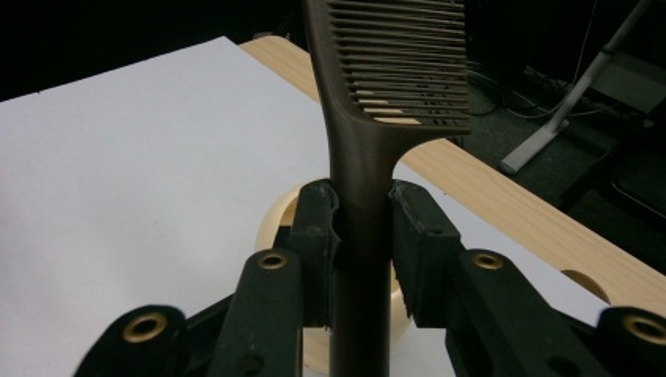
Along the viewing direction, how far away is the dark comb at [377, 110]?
83 millimetres
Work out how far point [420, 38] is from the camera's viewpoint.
85 millimetres
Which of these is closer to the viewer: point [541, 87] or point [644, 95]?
point [644, 95]
